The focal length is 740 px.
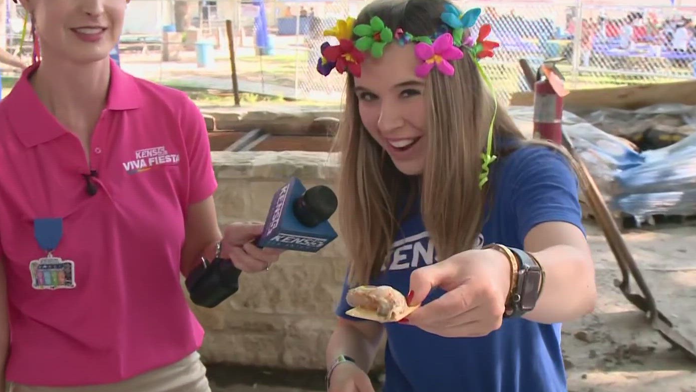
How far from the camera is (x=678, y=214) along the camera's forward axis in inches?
269

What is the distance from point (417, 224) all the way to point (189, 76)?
53.6ft

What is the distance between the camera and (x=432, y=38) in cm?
151

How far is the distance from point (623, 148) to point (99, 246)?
6.08 meters

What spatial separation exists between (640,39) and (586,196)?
393 inches

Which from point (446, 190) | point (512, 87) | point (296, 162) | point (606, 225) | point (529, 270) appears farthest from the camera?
point (512, 87)

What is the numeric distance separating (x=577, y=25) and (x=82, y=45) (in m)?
11.2

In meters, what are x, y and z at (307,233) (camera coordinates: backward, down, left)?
(-1.57, 0.08, 0.08)

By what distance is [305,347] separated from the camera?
3.84m

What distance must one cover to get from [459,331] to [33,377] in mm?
1021

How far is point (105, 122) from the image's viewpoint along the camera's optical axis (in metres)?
1.66

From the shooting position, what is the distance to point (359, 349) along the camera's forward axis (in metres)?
1.75

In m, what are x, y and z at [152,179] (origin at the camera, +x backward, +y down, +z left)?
(-1.70, -0.04, 0.45)

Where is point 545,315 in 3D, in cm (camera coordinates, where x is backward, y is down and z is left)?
(-125, 20, -33)

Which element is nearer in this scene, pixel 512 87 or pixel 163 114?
pixel 163 114

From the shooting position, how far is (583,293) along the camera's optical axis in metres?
1.31

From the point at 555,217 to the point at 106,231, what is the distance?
94cm

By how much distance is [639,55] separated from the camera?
1273 centimetres

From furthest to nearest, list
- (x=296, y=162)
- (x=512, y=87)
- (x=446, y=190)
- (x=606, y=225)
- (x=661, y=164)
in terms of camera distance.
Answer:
1. (x=512, y=87)
2. (x=661, y=164)
3. (x=606, y=225)
4. (x=296, y=162)
5. (x=446, y=190)

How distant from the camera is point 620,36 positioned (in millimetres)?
12661

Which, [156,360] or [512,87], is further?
[512,87]

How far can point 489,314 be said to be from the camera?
1.07m

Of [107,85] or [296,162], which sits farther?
[296,162]
